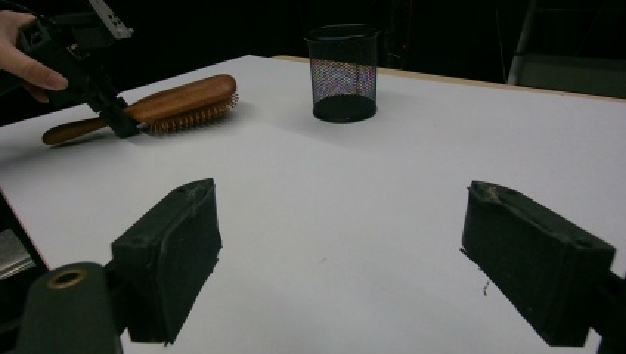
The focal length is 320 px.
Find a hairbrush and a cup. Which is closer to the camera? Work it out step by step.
Hairbrush: at (180, 108), depth ≈ 38.4 cm
Cup: at (341, 43), depth ≈ 33.6 cm
Depths: 33.6 < 38.4
Closer: cup
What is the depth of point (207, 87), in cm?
39.1
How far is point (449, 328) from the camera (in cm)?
16.6
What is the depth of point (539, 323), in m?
0.071
